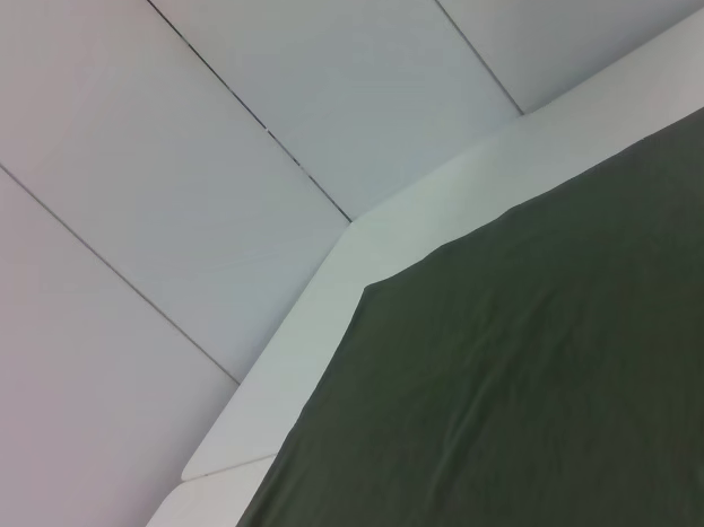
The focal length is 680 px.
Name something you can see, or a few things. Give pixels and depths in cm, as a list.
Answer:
- shirt [522, 367]: 51.5 cm
- table [331, 287]: 106.6 cm

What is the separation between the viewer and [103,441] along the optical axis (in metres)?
0.902

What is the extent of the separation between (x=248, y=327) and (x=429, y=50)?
0.510 meters

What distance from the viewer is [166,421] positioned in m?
0.963

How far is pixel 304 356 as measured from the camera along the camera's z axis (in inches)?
35.77

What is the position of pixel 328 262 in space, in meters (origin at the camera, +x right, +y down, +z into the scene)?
(-0.042, -0.002, 1.200)

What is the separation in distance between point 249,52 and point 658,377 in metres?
0.890

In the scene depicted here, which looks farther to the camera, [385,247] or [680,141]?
[385,247]

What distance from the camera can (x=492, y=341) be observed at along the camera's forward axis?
57.8cm

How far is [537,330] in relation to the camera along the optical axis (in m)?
0.542

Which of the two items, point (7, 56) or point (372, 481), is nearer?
point (372, 481)

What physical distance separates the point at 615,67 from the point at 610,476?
68.7cm

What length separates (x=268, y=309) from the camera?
112.6 cm

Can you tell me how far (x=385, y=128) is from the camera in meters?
1.130

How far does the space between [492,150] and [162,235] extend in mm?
511

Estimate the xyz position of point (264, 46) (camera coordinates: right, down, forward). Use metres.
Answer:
(-0.138, -0.346, 1.100)

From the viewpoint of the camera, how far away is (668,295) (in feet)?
1.508

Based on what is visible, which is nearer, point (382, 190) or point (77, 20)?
point (77, 20)
